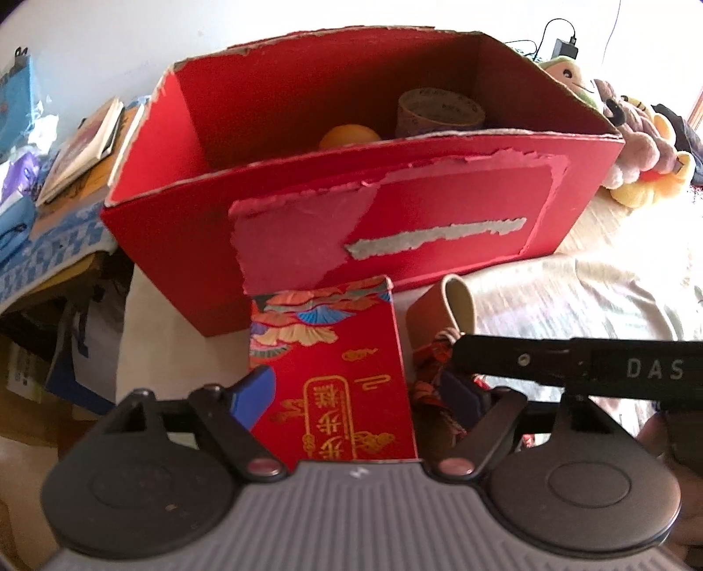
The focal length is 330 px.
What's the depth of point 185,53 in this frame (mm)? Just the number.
462
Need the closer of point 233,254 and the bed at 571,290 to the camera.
point 233,254
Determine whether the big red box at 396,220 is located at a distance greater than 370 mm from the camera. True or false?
false
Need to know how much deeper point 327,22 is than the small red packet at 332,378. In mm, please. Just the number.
332
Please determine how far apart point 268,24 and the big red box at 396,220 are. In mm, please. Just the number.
610
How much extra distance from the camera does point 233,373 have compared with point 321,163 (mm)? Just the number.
89
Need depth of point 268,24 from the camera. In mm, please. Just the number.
465
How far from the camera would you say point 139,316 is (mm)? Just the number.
230
